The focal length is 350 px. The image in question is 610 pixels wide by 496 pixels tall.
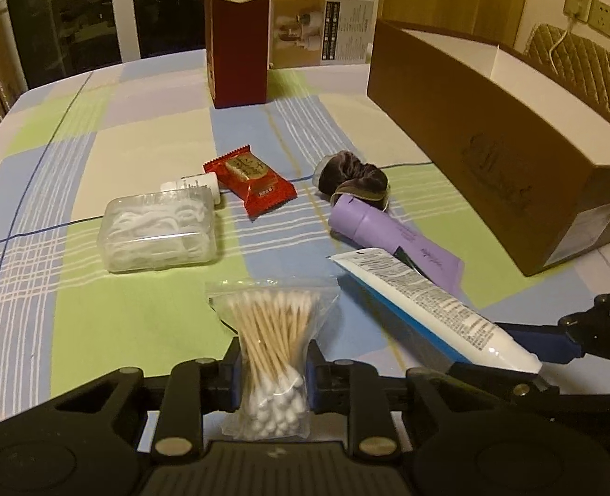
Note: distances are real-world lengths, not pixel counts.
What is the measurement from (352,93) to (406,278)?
0.358 meters

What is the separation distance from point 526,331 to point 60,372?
269 millimetres

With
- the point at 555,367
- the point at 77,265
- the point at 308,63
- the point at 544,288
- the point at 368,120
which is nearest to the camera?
the point at 555,367

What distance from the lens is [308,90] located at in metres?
0.458

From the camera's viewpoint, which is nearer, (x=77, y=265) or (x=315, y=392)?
(x=315, y=392)

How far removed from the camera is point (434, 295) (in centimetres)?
17.7

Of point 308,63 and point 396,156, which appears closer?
point 396,156

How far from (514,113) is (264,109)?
28.8 cm

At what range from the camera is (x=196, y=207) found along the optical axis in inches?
9.64

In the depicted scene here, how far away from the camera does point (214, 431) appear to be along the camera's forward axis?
158 mm

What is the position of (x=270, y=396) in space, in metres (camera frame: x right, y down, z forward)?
(-0.013, 0.056, 0.124)

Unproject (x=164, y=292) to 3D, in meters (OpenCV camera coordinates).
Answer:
(-0.094, 0.030, 0.221)

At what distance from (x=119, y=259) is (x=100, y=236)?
23mm

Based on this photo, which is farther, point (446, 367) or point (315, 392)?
point (446, 367)

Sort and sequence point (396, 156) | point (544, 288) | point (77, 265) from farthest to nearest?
point (396, 156)
point (544, 288)
point (77, 265)

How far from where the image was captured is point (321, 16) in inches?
18.33

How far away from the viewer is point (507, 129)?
9.51 inches

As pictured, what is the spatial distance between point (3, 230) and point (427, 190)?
41.8 centimetres

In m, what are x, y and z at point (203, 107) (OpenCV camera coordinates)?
(-0.125, -0.180, 0.405)

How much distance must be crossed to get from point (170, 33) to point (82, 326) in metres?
1.744

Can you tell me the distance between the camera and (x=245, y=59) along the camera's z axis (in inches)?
14.36

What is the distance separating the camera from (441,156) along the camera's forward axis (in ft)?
1.122

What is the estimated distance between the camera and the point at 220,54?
350 mm
